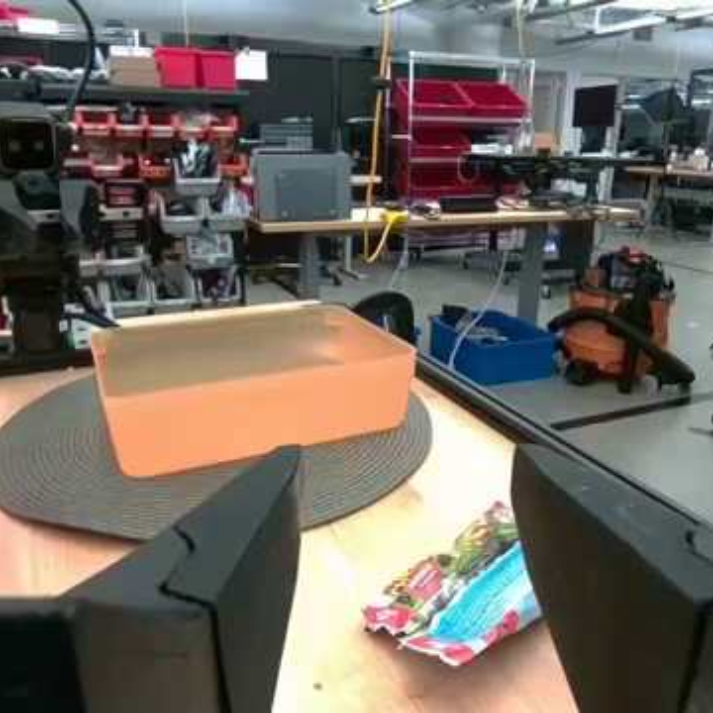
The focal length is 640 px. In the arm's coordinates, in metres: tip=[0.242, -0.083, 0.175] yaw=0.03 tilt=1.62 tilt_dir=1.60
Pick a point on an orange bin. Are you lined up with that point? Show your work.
Orange bin: pixel (250, 387)
Going straight down, the gripper lands: below the picture
Gap right in the picture ≈ -0.081 m
Gap up in the picture ≈ 0.343 m
Picture right, in the arm's axes = (cos(yaw), sin(yaw)) = (cos(0.03), sin(0.03)) = (1.000, 0.030)
Picture up, in the arm's axes = (-sin(yaw), cos(yaw)) = (-0.030, 1.000)
Move = gap right × picture right + gap up × picture up = -0.081 × (1.000, 0.030) + 0.343 × (-0.030, 1.000) = (-0.091, 0.341) m
Goal = tip + move = (0.242, -0.083) + (-0.091, 0.341) = (0.151, 0.258) m
Distance to move = √((-0.091)² + 0.341²) = 0.353 m
Lined up (within 0.02 m)? 0.353 ≥ 0.02, so no
